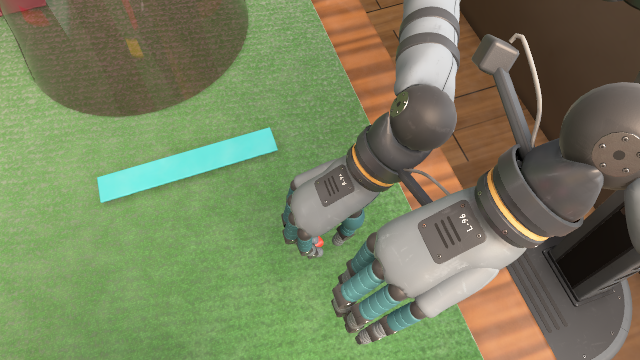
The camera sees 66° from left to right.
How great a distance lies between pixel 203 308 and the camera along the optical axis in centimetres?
72.2

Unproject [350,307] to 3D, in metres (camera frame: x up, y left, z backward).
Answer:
(-0.103, -0.025, -0.400)

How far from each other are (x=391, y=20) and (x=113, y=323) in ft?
5.48

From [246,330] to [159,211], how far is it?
0.24 meters

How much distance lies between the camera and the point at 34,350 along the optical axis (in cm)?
69.8

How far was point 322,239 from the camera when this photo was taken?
2.527ft

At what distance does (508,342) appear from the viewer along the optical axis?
2.290ft

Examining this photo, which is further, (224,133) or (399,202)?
(224,133)

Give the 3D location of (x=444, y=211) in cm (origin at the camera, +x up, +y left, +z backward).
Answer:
(-2.2, -8.9, -35.5)

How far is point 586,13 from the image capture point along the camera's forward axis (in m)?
1.39

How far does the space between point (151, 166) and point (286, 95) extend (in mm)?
268

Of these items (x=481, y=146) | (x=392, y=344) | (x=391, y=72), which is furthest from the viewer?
(x=481, y=146)

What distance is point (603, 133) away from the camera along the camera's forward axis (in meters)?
0.27

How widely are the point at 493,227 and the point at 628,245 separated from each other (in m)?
0.85

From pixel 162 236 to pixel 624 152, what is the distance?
2.173 feet

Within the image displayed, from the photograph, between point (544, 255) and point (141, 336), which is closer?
point (141, 336)

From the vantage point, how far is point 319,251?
2.018 feet

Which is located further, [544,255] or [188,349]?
[544,255]

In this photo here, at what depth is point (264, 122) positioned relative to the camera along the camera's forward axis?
87.9cm

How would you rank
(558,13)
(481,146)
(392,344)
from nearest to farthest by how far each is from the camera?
(392,344)
(558,13)
(481,146)

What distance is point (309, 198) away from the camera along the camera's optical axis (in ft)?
1.76

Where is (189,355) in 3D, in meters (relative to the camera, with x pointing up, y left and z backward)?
(-0.244, 0.181, -0.691)

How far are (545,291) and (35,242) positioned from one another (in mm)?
1135
